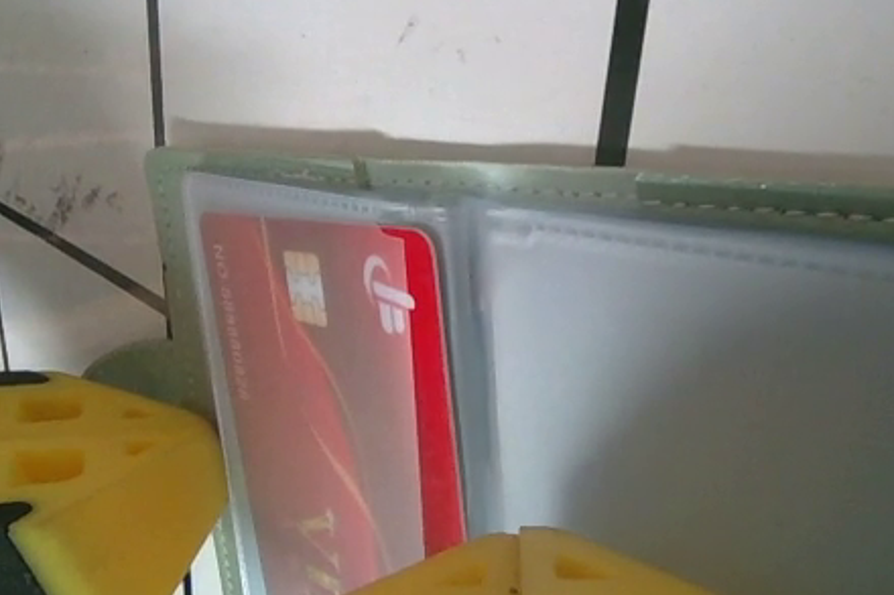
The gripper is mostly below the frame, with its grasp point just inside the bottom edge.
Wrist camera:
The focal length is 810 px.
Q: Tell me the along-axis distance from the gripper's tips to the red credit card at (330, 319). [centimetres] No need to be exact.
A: ~4 cm
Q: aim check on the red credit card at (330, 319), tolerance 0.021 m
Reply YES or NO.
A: NO
